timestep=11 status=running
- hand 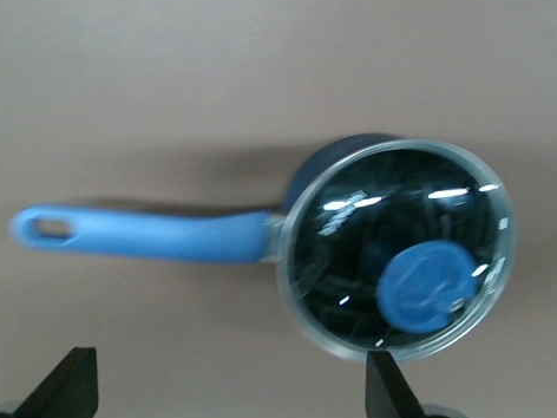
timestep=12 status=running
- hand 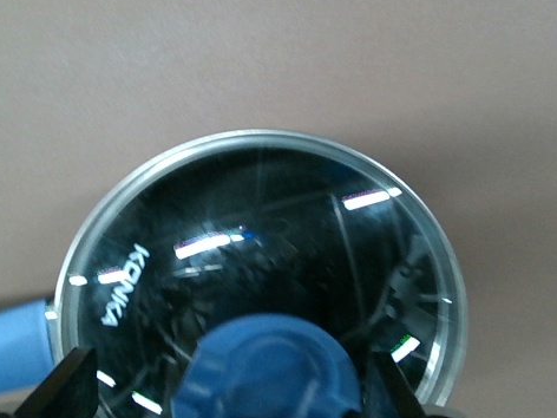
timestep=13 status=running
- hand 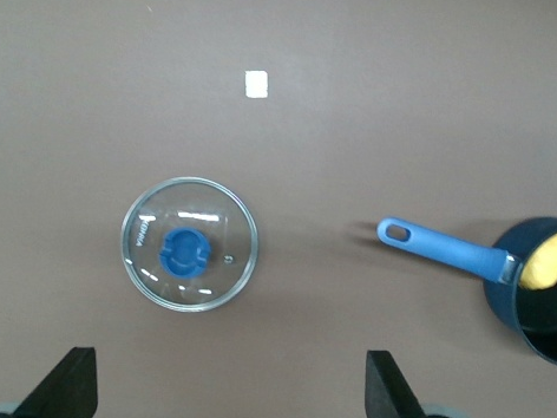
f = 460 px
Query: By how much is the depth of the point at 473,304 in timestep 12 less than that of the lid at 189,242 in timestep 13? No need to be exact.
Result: 25 cm
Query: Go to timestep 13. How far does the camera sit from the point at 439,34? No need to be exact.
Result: 55 cm
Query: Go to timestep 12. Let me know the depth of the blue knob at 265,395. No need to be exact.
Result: 15 cm
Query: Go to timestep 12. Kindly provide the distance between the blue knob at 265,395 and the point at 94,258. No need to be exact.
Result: 9 cm
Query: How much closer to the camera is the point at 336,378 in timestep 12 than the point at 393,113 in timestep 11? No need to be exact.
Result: 23 cm
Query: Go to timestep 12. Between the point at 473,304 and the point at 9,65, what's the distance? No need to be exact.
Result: 31 cm
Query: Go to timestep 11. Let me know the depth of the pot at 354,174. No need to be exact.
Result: 31 cm
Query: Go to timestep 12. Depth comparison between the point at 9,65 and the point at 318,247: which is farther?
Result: the point at 9,65
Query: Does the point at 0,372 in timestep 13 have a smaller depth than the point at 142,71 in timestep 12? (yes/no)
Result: no
